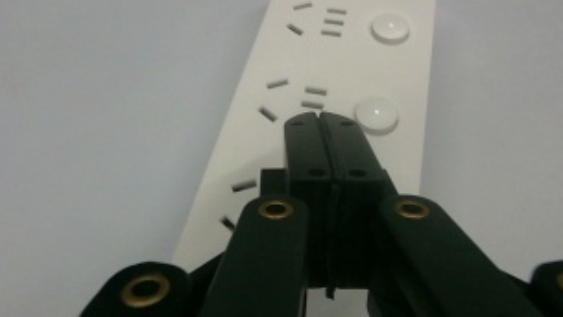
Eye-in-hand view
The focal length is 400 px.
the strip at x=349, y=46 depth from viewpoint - 6.2 in
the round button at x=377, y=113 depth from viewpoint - 5.4 in
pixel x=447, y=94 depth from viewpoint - 7.2 in
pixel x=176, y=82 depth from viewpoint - 7.7 in
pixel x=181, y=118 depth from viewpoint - 7.2 in
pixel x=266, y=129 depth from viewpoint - 5.4 in
